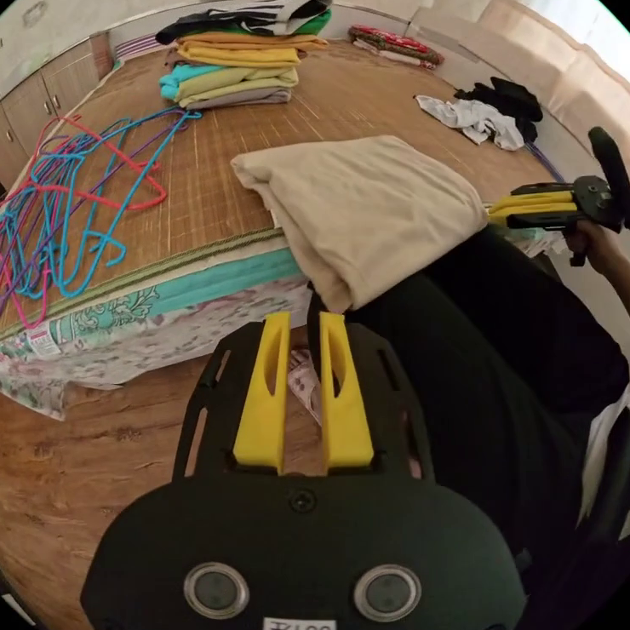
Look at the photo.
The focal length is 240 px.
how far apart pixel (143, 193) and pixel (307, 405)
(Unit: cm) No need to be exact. They're about 68 cm apart.
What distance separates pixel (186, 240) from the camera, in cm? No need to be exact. That's 25 cm.
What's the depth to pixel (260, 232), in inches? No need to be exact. Roughly 10 in from the viewpoint.
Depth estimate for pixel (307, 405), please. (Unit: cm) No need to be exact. Its depth is about 72 cm.
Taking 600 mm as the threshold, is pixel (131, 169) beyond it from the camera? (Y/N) N
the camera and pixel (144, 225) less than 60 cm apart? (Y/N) Y
